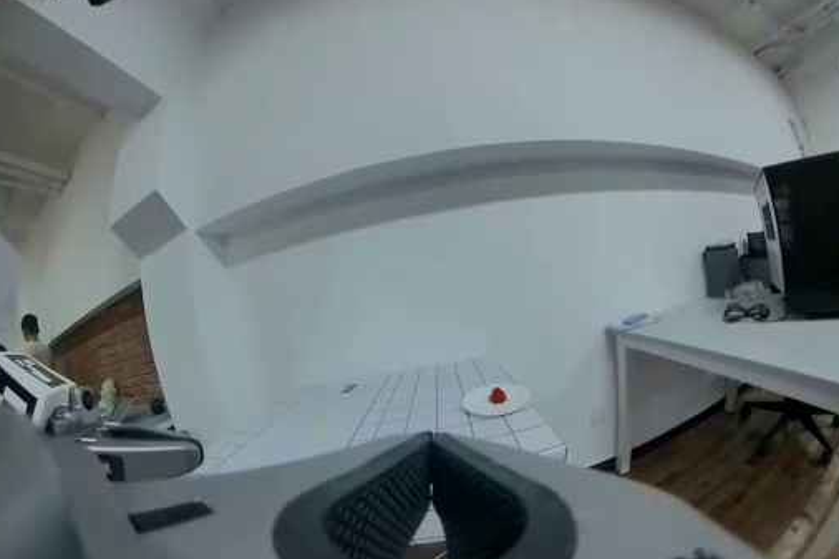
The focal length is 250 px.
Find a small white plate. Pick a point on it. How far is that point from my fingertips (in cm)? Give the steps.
Where the fingertips would meet: pixel (420, 425), depth ≈ 10.7 cm
Small white plate: pixel (480, 405), depth ≈ 53.3 cm
Ahead = object depth − fingertip depth = 53.3 − 10.7 = 42.6 cm
Right of the fingertips ≈ 10.5 cm
Down from the fingertips ≈ 16.4 cm
Total distance = √(ahead² + right² + down²) = √(42.6² + 10.5² + 16.4²) = 46.8 cm
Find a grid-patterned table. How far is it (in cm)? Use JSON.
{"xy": [385, 402], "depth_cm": 66.1}
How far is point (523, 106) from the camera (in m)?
0.722
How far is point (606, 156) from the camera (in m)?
0.860
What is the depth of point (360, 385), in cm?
84.1
